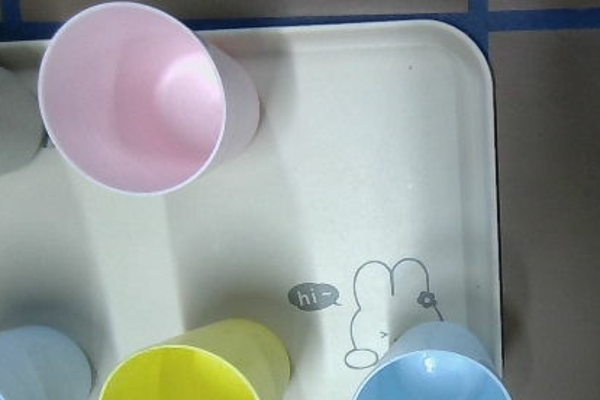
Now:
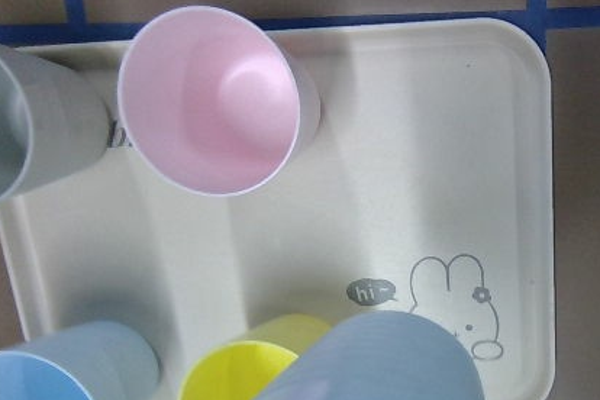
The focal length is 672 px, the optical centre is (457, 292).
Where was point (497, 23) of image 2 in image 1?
[439, 26]
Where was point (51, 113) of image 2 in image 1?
out of view
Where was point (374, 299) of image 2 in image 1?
[317, 303]
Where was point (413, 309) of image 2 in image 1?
[357, 314]
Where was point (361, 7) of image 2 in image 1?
[301, 8]
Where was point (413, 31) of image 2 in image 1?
[354, 31]
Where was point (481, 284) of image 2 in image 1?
[426, 289]
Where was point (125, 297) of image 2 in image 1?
[60, 303]
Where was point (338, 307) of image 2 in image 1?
[278, 313]
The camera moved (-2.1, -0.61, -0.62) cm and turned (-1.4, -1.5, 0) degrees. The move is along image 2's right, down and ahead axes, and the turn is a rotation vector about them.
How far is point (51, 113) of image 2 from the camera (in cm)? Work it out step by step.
In image 1: out of view, so can't triangulate
Estimated depth ≈ 30.7 cm
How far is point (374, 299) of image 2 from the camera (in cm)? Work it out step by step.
In image 1: (317, 303)
Lens distortion: small
Corrected for the turn = (317, 303) rotated by (1.4, 1.5, 0) degrees = (335, 287)
Shift in x = 335 - 374 = -39 px
Pixels from centre = 335 - 457 = -122 px
Depth = (focal length * move right - pixels from centre * move ahead) / shift = (672 * (-2.1) - (-122) * (-0.62)) / (-39) = (-1411.2 - 75.64) / (-39) = -1486.84 / (-39) = 38.1 cm
